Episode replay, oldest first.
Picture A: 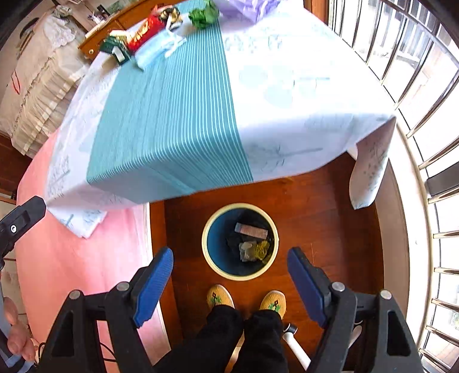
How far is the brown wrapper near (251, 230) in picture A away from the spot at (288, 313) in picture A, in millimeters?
roughly 423 millimeters

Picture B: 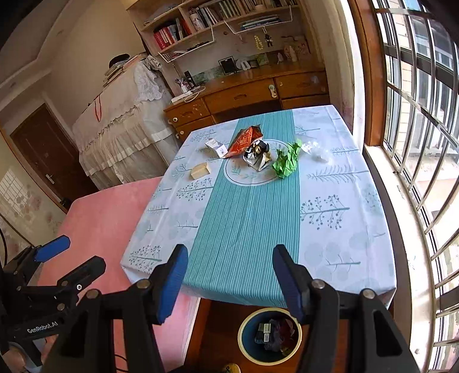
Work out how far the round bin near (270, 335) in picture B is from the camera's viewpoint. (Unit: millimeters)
Looks like 571 millimeters.

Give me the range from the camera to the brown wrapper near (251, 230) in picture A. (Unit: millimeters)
Approximately 727 millimeters.

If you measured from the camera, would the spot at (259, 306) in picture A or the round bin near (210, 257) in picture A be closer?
Closer: the round bin near (210, 257) in picture A

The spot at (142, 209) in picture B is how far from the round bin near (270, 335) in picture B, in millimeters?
818 millimeters or so.

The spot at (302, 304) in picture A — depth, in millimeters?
Close to 635 millimeters.

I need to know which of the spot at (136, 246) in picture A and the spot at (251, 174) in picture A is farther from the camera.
Farther: the spot at (136, 246) in picture A

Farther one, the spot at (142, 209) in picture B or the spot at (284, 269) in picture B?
The farther one is the spot at (142, 209) in picture B.

